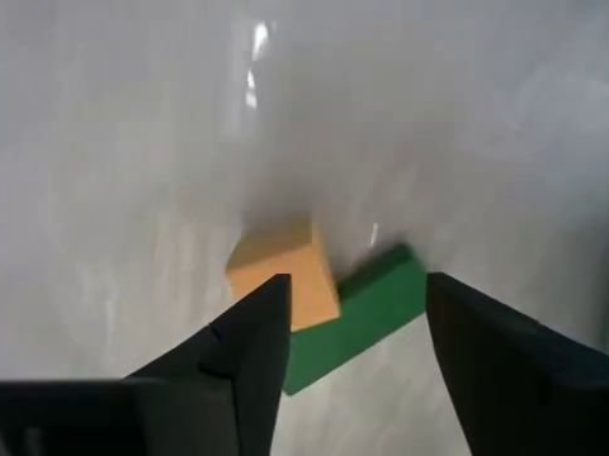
<question>I'm trying to figure out if the dark green rectangular block near [364, 310] or the spot at pixel [261, 405] is closer to the camera. Which?</question>
<answer>the spot at pixel [261, 405]</answer>
<question>What is the distance between the camera and the spot at pixel [50, 312]? In millimetres, please.</question>
<answer>172 mm</answer>
<question>How much distance separates the camera from the spot at pixel [131, 186]? In millimetres, please.</question>
<answer>157 mm</answer>
<question>I'm wondering how far the dark green rectangular block near [364, 310] is from the spot at pixel [50, 312]. In millimetres, please.</question>
<answer>127 mm</answer>
<question>please estimate depth for the spot at pixel [244, 52]
In millimetres, please.</question>
<answer>144 mm</answer>
